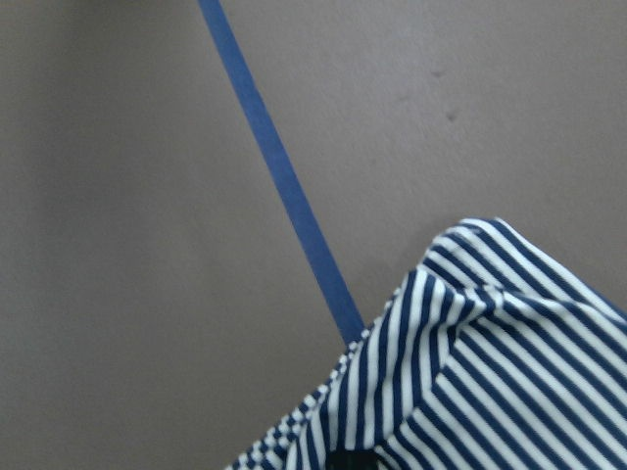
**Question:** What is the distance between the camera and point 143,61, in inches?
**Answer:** About 8.9 inches from the camera.

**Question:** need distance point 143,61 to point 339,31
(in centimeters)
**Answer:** About 9.8 centimeters.

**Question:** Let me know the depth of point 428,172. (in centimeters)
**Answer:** Maybe 18.9 centimeters.

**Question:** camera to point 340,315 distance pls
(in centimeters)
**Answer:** 18.0 centimeters, roughly.

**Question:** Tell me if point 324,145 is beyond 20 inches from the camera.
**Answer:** no

